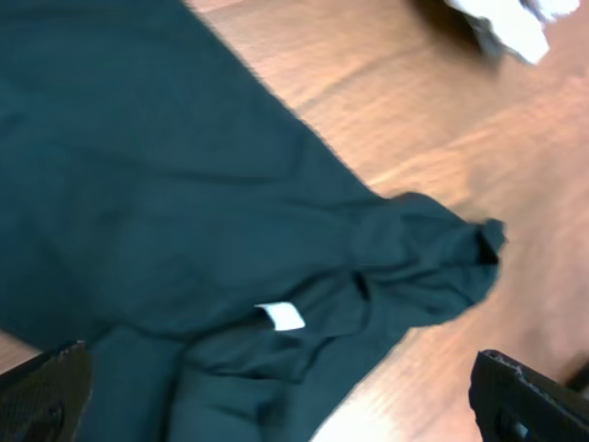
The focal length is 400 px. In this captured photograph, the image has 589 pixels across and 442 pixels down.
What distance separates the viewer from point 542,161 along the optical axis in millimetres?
542

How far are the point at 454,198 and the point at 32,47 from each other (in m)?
0.448

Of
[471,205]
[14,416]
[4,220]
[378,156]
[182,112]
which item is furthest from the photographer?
[471,205]

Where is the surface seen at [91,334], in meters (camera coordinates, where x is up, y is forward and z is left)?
(-0.093, 0.319, 0.166)

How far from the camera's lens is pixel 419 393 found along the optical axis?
44.6 cm

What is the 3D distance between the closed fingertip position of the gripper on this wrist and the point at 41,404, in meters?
0.050

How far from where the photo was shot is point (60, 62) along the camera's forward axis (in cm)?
31.8

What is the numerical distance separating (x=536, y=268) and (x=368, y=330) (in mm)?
288

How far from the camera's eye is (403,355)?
44.0 centimetres

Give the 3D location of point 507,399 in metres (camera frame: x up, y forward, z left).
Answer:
(-0.037, 0.082, -0.044)

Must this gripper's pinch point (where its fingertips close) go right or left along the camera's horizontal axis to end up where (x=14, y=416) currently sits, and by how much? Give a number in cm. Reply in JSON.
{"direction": "left", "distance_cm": 4.6}

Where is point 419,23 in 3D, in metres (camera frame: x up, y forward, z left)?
(0.230, 0.467, -0.145)

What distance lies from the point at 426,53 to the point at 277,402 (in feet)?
1.352

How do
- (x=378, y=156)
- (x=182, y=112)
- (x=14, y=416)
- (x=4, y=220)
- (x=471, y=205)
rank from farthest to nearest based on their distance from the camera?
(x=471, y=205)
(x=378, y=156)
(x=182, y=112)
(x=4, y=220)
(x=14, y=416)

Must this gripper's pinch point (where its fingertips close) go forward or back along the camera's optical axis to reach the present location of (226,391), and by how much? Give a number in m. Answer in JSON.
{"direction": "forward", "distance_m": 0.239}

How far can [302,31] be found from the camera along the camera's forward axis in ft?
1.337

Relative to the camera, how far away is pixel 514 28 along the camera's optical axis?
17.16 inches

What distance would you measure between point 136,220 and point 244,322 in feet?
0.423

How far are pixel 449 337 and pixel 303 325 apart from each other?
207mm

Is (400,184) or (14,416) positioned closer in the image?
(14,416)

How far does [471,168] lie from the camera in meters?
0.491

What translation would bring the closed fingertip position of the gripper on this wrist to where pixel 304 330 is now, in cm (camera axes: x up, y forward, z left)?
(-6.5, 26.3, -1.3)

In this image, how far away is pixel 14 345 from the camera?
0.977 ft

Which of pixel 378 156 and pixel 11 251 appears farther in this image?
pixel 378 156

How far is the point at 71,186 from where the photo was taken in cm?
31.8

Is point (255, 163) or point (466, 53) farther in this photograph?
point (466, 53)

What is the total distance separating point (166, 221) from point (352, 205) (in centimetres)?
19.0
